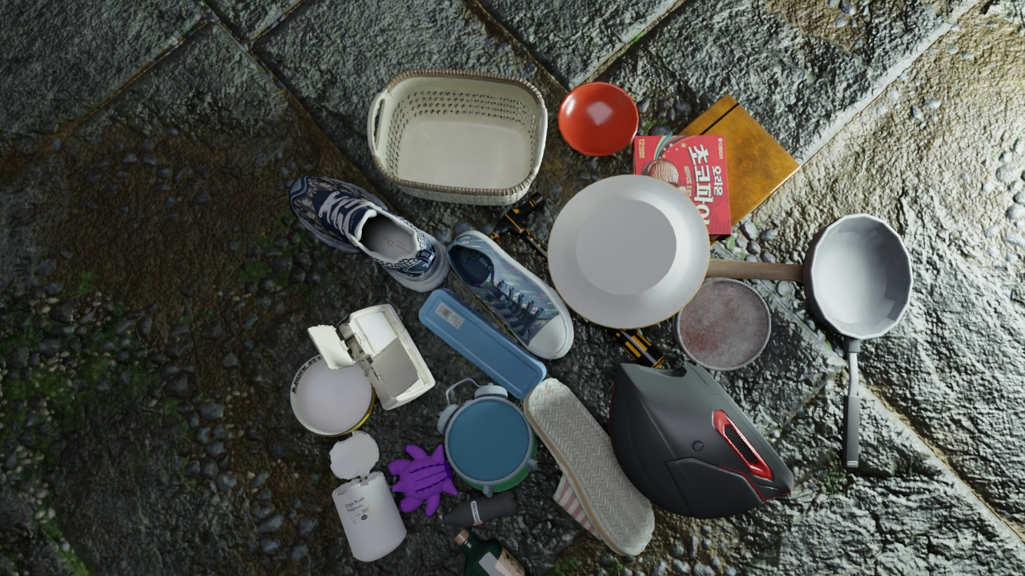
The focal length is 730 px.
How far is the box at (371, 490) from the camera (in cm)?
101.1
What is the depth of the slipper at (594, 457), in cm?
100.1
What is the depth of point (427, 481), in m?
0.990
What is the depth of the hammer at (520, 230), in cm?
108.0
